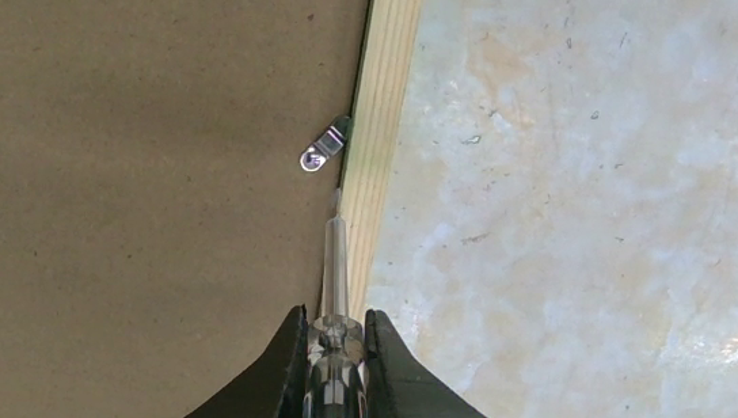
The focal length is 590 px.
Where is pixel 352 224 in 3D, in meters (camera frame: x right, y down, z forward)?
(-0.006, 0.006, 0.207)

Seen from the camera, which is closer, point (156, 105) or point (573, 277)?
point (156, 105)

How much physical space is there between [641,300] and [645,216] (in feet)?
0.124

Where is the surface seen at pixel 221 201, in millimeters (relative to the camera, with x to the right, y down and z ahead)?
(-53, -3, 207)

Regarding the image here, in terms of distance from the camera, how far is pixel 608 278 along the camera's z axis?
0.808ft

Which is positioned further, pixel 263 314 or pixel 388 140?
pixel 263 314

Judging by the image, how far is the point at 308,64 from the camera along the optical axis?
19.8 cm

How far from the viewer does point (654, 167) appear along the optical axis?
234 millimetres

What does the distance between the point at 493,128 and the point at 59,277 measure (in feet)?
0.556

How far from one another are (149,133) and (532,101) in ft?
0.450

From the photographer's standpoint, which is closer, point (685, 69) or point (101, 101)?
point (101, 101)

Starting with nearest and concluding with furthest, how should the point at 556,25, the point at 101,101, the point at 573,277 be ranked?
the point at 101,101, the point at 556,25, the point at 573,277

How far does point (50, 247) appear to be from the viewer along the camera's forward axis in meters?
0.204

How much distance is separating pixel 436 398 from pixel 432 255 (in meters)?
0.146

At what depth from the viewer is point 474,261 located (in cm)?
23.7

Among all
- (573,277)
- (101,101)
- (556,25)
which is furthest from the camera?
(573,277)

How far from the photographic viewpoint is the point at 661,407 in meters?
0.269

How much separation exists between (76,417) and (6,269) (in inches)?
2.66

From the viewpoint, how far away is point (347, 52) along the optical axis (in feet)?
0.652

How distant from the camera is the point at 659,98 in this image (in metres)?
0.227

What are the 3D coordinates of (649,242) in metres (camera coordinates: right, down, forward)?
(0.114, 0.014, 0.244)

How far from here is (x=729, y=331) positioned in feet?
0.856

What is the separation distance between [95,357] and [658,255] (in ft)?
0.756
